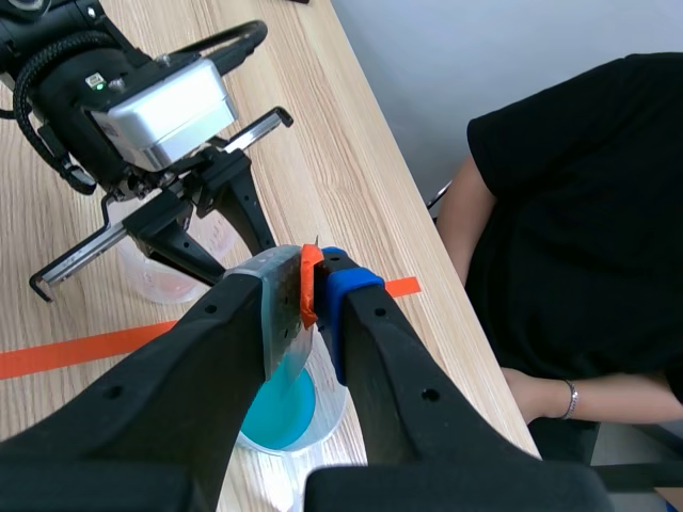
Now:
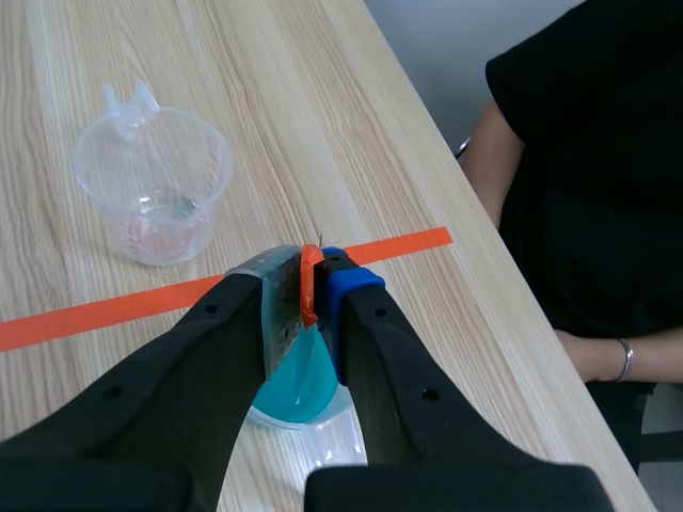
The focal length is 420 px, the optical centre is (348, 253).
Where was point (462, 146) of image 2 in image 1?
[436, 197]
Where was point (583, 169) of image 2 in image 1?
[541, 229]
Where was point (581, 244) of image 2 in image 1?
[536, 295]
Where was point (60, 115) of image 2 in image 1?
hidden
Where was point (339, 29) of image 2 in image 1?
[335, 89]
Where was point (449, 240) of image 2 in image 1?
[418, 289]
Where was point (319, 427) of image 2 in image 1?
[295, 454]
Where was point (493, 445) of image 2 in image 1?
on the gripper
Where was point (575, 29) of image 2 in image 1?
[540, 108]
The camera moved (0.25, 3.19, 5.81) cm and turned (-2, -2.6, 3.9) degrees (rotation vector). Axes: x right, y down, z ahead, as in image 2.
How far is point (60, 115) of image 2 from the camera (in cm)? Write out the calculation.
Match in image 1: hidden, so can't triangulate
Estimated depth ≈ 35.3 cm
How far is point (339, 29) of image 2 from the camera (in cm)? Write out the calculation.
Match in image 1: (335, 89)
Lens distortion: small
With the camera's turn undone = (335, 89) rotated by (2, 2.6, -3.9) degrees = (342, 73)
Disparity in y = 73 − 29 = 44 px
Pixels from centre = 73 − 253 = -180 px
Depth = (focal length × move down − pixels from centre × move ahead) / disparity = (420 × 3.19 − (-180) × 5.81) / 44 = (1339.8 − (-1045.8)) / 44 = 2385.6 / 44 = 54.2 cm
